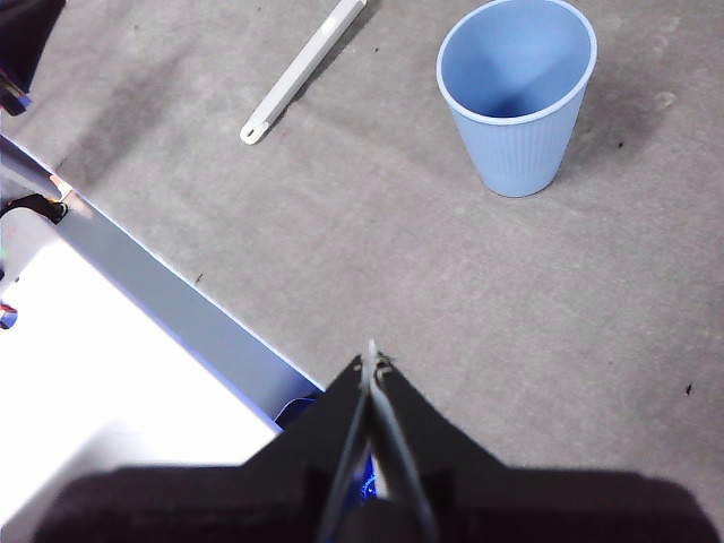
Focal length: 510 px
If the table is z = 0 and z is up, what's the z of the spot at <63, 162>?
It's 0.000 meters up.
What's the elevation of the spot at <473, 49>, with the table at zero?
It's 0.095 meters up.
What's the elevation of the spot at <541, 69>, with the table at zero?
It's 0.072 meters up.
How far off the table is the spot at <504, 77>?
It's 0.063 meters up.
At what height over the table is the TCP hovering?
The tips are 0.207 meters up.
